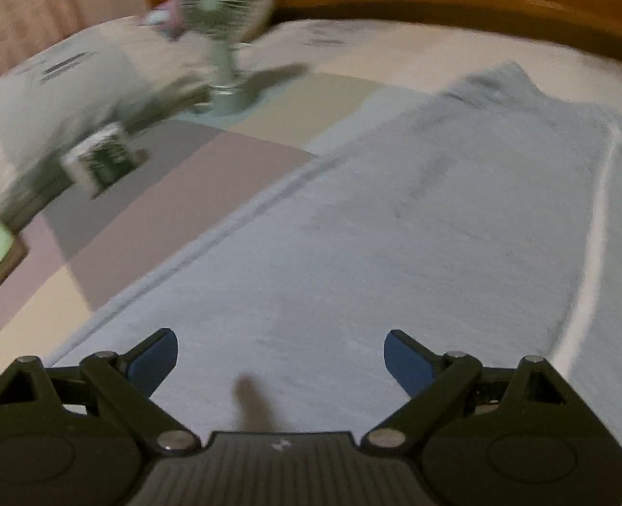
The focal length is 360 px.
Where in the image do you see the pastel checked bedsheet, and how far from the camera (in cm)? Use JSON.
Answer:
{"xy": [208, 155], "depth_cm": 37.9}

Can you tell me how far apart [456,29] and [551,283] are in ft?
1.913

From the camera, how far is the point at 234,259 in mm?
256

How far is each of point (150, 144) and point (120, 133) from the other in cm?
6.9

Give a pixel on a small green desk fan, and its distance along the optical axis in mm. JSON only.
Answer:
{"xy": [218, 25], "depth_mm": 389}

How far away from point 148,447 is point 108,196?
0.402 meters

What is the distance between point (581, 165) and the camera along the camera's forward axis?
22.8 cm

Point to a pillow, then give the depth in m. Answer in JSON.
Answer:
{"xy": [58, 89], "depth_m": 0.408}

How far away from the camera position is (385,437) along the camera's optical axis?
2.50 inches

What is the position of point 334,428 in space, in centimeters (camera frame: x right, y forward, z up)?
(1.2, 16.0, -8.4)

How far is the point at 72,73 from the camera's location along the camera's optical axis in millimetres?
419

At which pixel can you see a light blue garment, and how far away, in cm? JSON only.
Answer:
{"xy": [405, 222], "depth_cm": 23.9}

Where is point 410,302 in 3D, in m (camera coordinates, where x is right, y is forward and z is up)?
(0.056, 0.196, -0.027)

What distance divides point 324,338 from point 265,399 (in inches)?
1.84

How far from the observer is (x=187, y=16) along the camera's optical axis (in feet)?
1.269

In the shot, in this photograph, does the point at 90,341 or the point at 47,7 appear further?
the point at 47,7

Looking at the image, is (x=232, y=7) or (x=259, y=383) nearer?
(x=259, y=383)

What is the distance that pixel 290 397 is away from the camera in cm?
17.7

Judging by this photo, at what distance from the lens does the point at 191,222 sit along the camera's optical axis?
30.4cm

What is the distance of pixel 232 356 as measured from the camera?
201 mm

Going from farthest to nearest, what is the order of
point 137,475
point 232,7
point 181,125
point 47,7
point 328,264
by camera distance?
point 47,7 > point 181,125 > point 232,7 > point 328,264 > point 137,475
